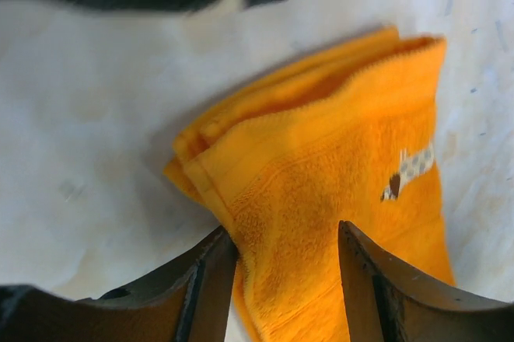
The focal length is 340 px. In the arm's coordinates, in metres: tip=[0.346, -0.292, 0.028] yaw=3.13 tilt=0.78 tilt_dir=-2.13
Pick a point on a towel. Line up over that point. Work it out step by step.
Towel: pixel (304, 155)
Where the gripper would land: (286, 230)
Error right in the picture ≈ 0.006 m
Error up in the picture ≈ 0.033 m
Picture right, in the arm's axes = (cos(yaw), sin(yaw)) = (cos(3.13), sin(3.13)) = (-1.000, 0.012)
Picture up, in the arm's axes = (-sin(yaw), cos(yaw)) = (-0.012, -1.000)
Move = error right * picture right + error up * picture up = 0.006 * (-1.000, 0.012) + 0.033 * (-0.012, -1.000) = (-0.006, -0.033) m
New position = tip + move = (0.346, -0.292) + (-0.006, -0.033) = (0.340, -0.325) m
Length of the move = sqrt((-0.006)^2 + (-0.033)^2) = 0.034 m
Lined up to begin with (within 0.02 m)? 0.034 >= 0.02, so no
